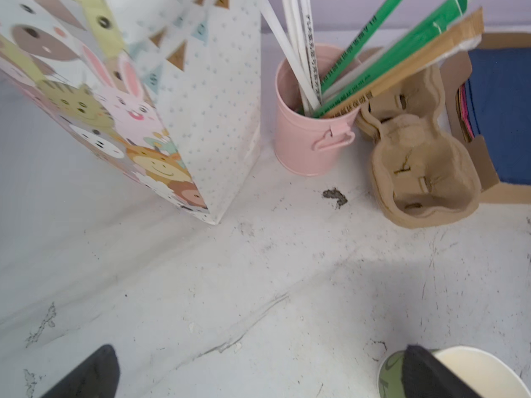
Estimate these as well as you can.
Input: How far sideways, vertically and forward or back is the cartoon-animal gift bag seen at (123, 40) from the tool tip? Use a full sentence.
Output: It's 6.2 centimeters to the left, 9.1 centimeters up and 8.6 centimeters forward.
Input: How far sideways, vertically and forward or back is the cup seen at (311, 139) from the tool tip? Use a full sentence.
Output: It's 5.5 centimeters to the right, 0.7 centimeters up and 23.6 centimeters forward.
